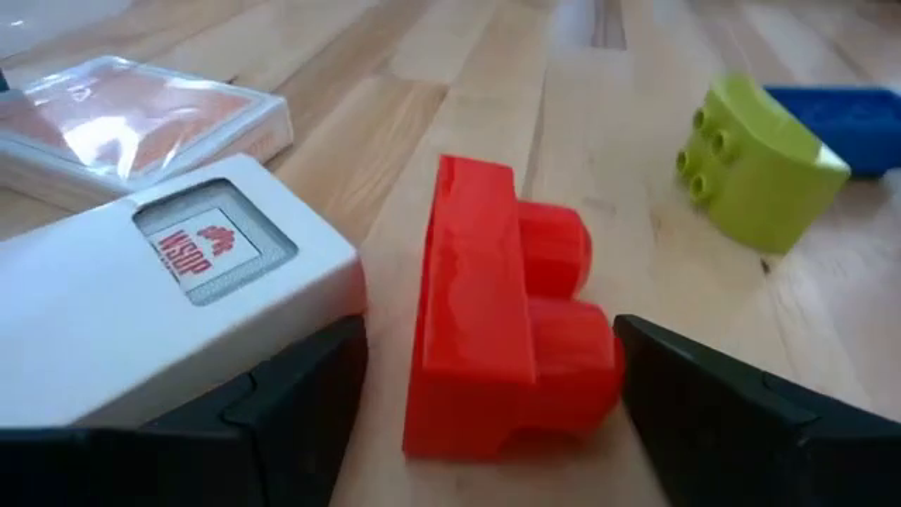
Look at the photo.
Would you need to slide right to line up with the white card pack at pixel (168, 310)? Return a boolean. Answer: False
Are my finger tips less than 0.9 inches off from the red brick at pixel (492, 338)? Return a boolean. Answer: False
